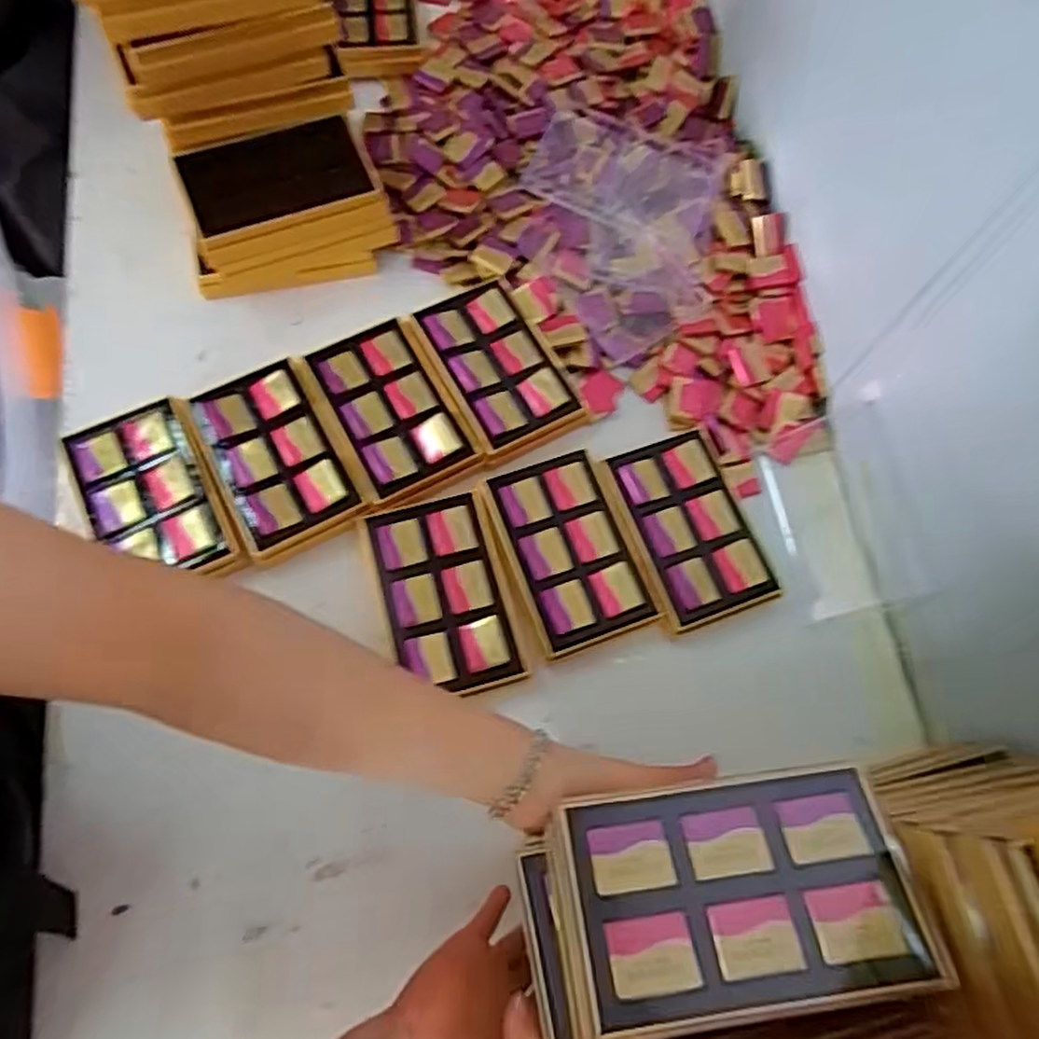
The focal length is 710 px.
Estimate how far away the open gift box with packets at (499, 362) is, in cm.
65.4
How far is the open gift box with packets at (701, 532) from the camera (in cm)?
62.1
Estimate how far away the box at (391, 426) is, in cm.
64.0
